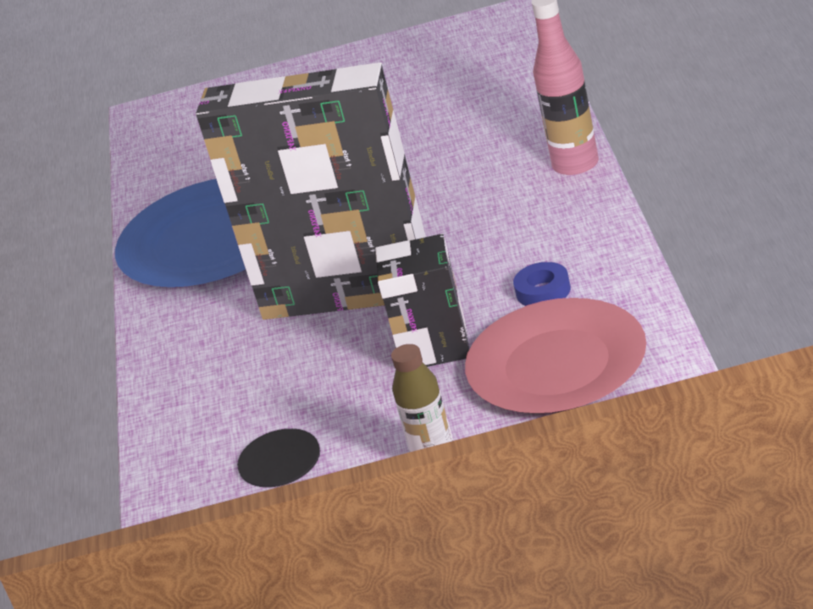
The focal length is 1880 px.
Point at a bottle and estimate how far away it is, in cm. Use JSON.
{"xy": [562, 96], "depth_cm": 228.8}
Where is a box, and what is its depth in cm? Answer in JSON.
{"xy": [423, 299], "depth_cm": 204.6}
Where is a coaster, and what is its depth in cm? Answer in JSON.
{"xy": [279, 458], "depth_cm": 202.1}
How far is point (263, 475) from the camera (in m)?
2.002
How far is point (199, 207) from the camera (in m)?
2.477
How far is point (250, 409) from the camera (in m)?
2.108
